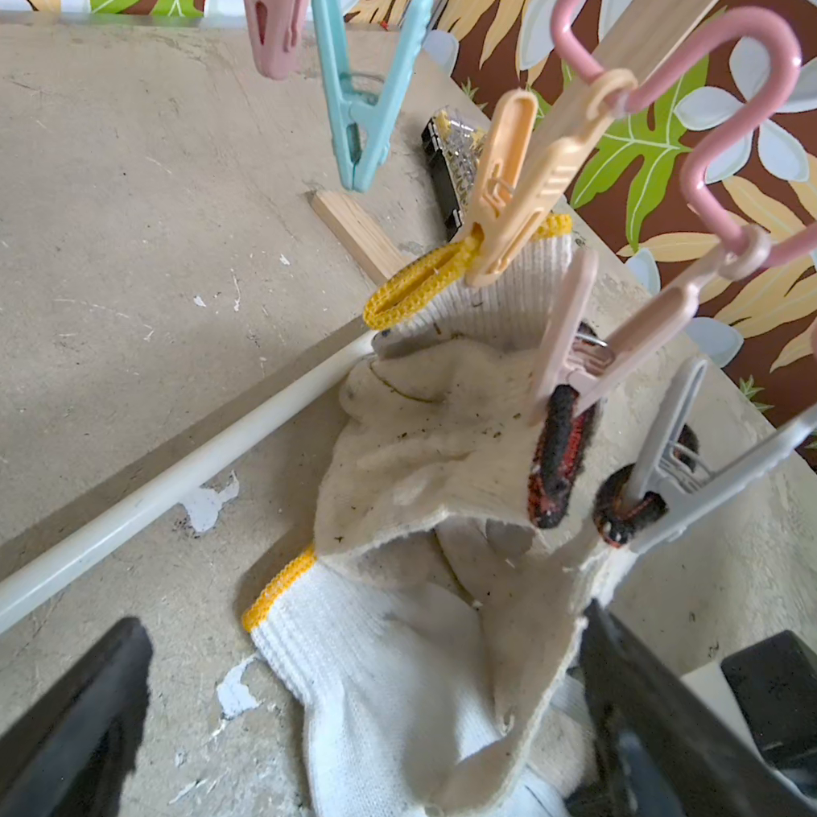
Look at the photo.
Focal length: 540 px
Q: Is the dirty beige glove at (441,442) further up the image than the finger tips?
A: Yes.
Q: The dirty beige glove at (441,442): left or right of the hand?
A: Right.
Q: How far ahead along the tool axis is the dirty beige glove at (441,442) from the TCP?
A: 12.2 centimeters.
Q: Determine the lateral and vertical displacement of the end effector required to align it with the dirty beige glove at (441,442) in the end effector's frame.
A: Right by 2.9 centimeters and down by 5.1 centimeters.
